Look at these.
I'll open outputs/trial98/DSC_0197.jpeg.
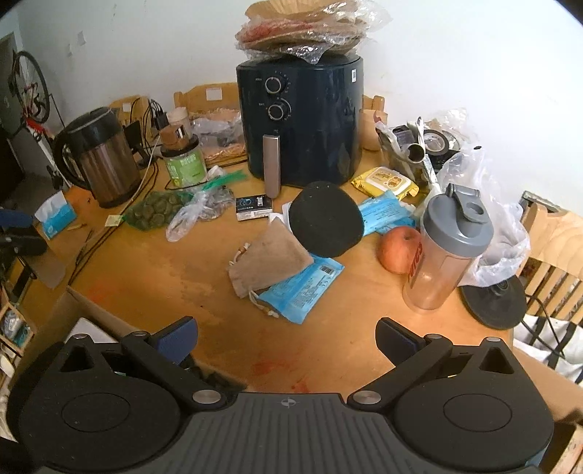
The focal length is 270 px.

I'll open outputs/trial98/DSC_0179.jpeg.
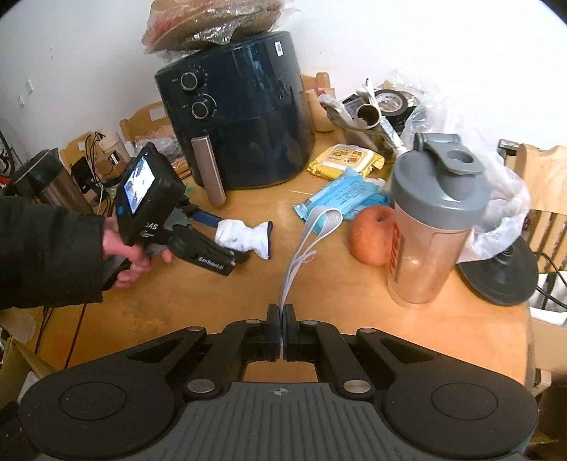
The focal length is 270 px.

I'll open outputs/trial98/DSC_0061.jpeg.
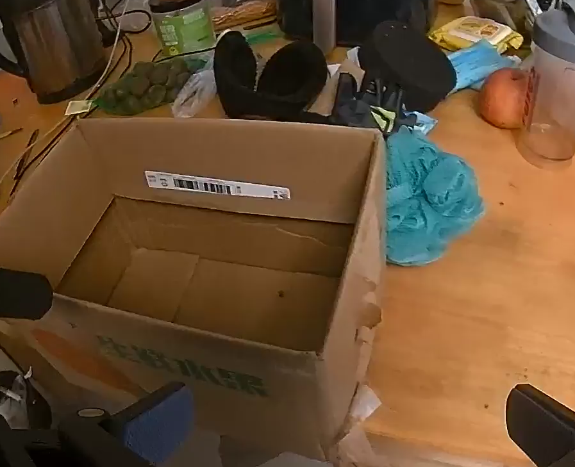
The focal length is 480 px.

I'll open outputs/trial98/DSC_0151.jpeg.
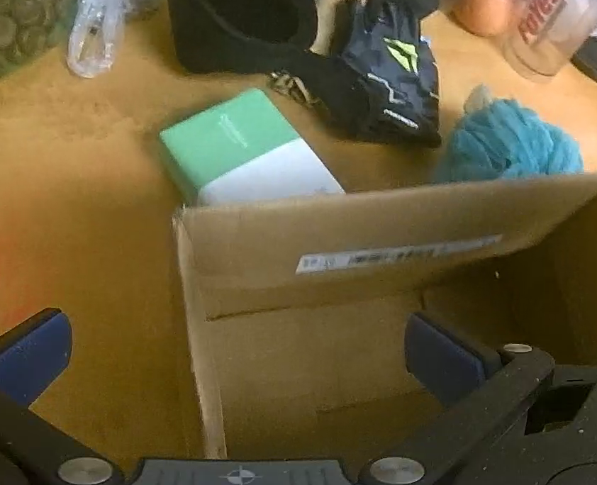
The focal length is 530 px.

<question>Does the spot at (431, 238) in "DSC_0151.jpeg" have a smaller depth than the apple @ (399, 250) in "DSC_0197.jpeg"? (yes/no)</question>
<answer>Yes.</answer>
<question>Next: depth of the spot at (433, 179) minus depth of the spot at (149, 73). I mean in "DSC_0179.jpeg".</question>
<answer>About -20.9 in.</answer>
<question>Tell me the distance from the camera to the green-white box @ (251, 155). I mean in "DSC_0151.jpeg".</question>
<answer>About 14.0 in.</answer>
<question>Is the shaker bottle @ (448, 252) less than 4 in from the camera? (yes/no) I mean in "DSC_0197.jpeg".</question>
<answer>No.</answer>
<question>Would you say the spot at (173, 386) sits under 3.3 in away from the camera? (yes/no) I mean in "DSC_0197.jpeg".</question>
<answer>Yes.</answer>
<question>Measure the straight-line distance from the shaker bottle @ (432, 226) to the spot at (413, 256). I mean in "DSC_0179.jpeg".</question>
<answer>About 2.1 in.</answer>
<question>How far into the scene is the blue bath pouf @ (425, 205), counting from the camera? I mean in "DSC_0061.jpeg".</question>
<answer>About 14.4 in.</answer>
